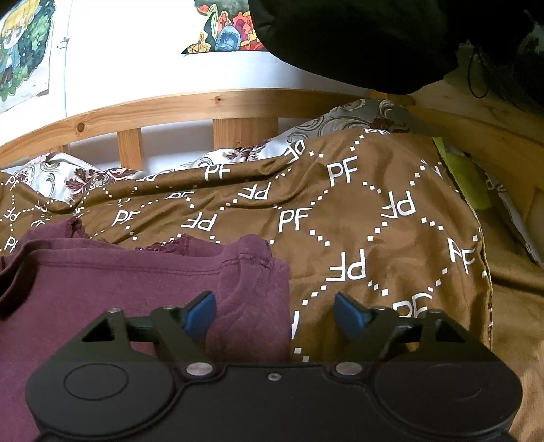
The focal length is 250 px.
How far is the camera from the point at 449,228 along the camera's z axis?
0.170m

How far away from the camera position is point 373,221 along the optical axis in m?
0.207

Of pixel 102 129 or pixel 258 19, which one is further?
pixel 102 129

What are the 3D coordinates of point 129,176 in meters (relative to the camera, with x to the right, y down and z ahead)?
(-0.262, -0.103, 0.395)

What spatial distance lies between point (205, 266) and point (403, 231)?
162 millimetres

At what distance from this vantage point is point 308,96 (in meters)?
0.422

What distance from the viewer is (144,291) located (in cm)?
17.0

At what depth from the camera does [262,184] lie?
28.2 cm

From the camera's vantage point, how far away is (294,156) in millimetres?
279

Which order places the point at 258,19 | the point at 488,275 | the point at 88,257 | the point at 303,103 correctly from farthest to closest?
1. the point at 303,103
2. the point at 258,19
3. the point at 88,257
4. the point at 488,275

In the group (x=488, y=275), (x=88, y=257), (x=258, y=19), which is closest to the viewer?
(x=488, y=275)

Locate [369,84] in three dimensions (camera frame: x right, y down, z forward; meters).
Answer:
(0.106, -0.169, 0.235)

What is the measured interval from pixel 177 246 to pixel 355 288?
16.5 cm

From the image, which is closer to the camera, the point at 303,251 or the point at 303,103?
the point at 303,251

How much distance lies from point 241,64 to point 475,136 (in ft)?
1.465

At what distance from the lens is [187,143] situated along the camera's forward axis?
1.487 ft

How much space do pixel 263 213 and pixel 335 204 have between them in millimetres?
77

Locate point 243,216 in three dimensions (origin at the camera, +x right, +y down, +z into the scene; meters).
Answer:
(-0.034, -0.019, 0.267)

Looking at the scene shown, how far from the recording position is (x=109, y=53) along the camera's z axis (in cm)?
35.1

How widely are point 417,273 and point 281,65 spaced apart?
0.476 meters

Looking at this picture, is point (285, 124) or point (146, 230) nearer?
point (146, 230)

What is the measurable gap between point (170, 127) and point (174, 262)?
0.349 metres

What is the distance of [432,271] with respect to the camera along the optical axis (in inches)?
6.04
